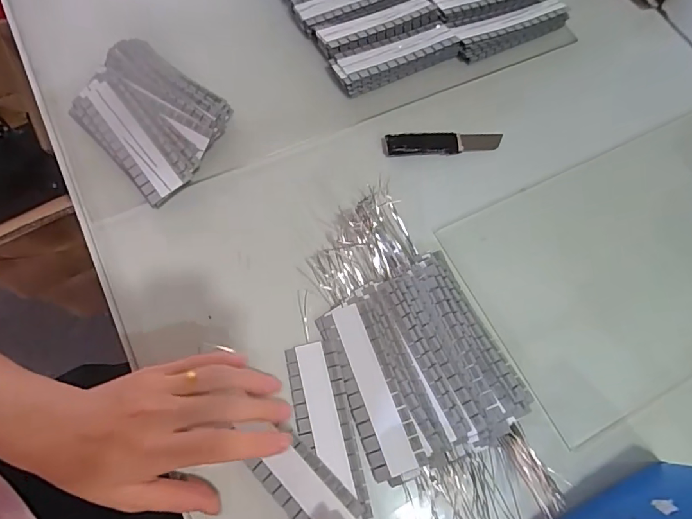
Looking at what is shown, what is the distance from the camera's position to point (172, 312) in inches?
14.18

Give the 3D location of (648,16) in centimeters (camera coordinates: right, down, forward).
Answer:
(35.3, -28.4, 52.1)

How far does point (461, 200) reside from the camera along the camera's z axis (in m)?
0.410

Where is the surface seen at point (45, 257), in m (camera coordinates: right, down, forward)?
(-0.552, -0.004, 0.820)

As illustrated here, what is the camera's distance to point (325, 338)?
0.350 meters

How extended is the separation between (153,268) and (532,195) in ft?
1.128

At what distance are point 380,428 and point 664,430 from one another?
8.72 inches

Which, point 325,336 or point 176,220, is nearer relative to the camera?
point 325,336

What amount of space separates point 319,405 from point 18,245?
0.696 m

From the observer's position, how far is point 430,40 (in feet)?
1.508

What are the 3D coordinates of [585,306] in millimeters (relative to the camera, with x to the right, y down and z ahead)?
(202, 40, 375)

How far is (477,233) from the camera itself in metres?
0.398

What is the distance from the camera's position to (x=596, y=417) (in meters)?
0.346

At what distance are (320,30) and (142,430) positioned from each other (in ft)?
1.300

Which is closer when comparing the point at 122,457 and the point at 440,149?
the point at 122,457

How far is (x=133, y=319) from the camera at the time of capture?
35.4cm

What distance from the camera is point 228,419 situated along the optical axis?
0.288 meters

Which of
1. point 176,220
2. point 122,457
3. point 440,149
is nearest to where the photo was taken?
point 122,457

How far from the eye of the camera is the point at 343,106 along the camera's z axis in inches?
17.37

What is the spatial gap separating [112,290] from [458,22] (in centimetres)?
43.1

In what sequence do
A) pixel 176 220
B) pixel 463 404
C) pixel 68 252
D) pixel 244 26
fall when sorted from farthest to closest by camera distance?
1. pixel 68 252
2. pixel 244 26
3. pixel 176 220
4. pixel 463 404

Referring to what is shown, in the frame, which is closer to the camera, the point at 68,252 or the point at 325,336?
the point at 325,336

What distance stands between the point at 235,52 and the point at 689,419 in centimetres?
55.7
